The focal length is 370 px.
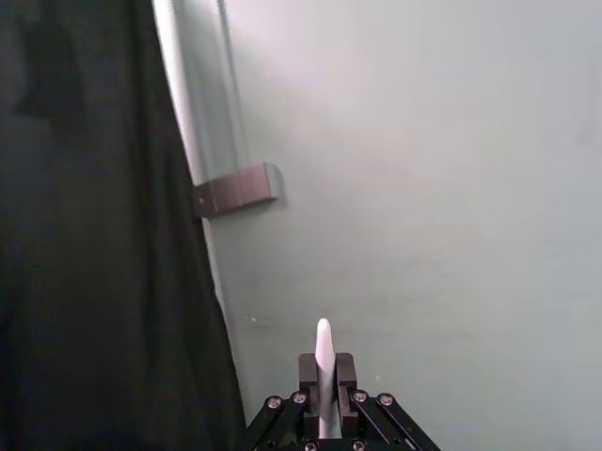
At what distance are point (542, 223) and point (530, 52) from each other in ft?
0.940

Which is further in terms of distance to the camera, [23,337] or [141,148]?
[141,148]

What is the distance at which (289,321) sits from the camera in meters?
0.919

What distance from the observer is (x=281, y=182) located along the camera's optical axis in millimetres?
898

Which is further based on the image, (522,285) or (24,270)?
(24,270)

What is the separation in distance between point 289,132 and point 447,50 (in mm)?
370

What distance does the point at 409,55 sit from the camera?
0.711 meters

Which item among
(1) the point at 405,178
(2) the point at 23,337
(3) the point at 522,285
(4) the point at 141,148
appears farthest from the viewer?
(4) the point at 141,148

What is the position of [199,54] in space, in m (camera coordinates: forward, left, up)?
(1.001, 0.273, 0.468)

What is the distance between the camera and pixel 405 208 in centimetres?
74.2

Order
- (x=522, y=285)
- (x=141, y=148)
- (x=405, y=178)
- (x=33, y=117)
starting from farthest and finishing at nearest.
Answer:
(x=141, y=148) → (x=33, y=117) → (x=405, y=178) → (x=522, y=285)

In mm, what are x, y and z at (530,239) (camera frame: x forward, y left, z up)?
(632, -396, -22)

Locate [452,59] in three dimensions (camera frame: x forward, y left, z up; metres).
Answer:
(0.672, -0.279, 0.305)

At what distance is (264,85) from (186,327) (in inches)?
25.80

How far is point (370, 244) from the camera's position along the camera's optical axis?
2.591 ft

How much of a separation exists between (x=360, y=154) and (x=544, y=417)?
58.8cm

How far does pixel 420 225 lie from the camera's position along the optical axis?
72.9cm

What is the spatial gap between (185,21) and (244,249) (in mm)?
655

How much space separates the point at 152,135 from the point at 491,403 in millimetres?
998

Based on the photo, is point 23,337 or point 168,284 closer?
point 23,337

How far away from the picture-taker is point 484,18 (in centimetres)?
64.0

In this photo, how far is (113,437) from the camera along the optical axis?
84.1cm

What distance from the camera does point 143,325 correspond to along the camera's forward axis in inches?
36.89
